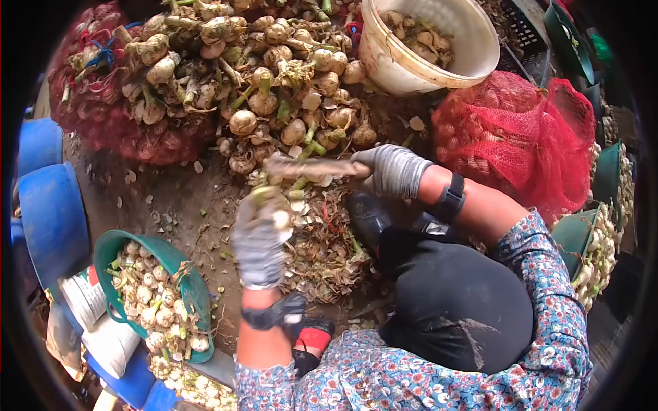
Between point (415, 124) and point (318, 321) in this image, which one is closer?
point (415, 124)

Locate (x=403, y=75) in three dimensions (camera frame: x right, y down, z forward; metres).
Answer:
(0.133, -0.244, 0.311)

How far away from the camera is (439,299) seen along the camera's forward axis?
0.600 feet

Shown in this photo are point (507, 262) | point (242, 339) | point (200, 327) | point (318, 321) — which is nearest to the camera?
point (507, 262)

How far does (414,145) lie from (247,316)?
20.37 inches

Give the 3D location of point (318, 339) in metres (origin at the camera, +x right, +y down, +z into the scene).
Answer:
(-0.037, 0.383, 0.537)

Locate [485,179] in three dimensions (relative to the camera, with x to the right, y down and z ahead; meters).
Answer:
(0.312, -0.061, 0.338)

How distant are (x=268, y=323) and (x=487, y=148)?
479 millimetres

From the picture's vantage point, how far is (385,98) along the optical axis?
45.1 cm

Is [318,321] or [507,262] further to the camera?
[318,321]

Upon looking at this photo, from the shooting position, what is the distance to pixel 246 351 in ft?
0.81

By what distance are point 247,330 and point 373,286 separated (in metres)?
0.42

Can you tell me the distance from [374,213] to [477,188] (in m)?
0.28

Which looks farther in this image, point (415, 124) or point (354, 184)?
point (415, 124)

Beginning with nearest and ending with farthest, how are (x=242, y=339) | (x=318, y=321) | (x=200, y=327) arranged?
(x=242, y=339)
(x=200, y=327)
(x=318, y=321)

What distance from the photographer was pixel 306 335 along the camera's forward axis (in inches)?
20.78

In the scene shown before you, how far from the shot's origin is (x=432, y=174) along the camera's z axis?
273 mm

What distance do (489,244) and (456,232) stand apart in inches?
2.38

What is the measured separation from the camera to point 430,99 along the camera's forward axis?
0.47m

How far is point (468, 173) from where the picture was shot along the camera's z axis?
13.74 inches

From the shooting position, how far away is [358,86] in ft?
1.52

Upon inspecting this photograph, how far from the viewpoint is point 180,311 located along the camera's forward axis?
0.40 m

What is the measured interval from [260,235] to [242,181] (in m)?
0.30
